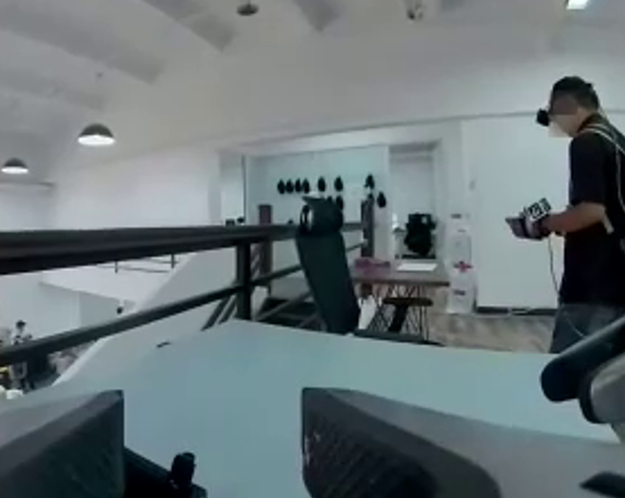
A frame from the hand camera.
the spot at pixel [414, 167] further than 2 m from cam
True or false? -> True.
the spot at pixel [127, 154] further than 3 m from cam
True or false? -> True.
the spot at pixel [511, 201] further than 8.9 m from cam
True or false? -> False.
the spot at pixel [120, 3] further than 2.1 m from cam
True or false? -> True.
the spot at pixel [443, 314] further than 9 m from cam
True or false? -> False.
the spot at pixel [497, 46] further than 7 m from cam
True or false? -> False.
